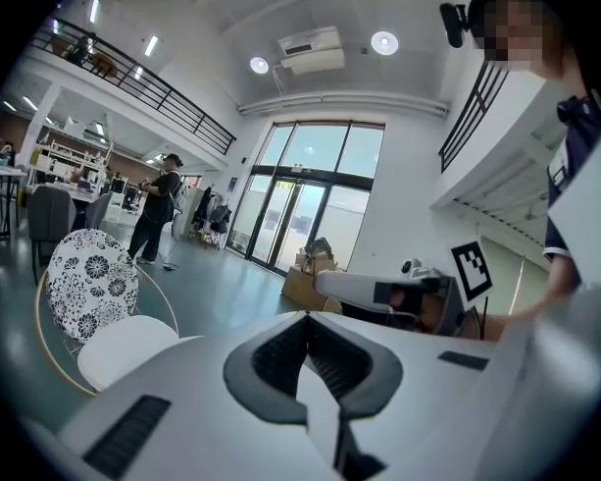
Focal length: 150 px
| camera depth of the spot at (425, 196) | 220 cm |
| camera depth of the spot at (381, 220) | 250 cm |
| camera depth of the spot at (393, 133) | 249 cm |
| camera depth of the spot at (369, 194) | 288 cm |
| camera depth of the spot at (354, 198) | 299 cm |
